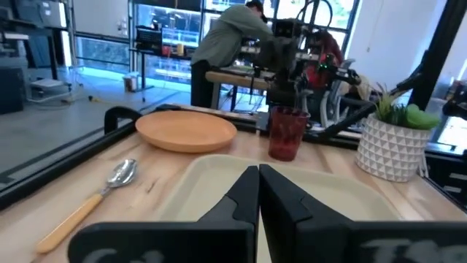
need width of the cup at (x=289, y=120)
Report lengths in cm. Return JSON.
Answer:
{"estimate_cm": 7.5}
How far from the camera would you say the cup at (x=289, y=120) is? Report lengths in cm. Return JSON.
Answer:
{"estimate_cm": 52.9}
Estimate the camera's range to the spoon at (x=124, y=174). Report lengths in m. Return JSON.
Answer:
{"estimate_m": 0.392}
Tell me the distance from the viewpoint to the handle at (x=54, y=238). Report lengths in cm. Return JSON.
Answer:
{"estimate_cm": 27.0}
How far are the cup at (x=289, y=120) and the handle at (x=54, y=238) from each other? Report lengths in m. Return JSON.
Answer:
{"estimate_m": 0.444}
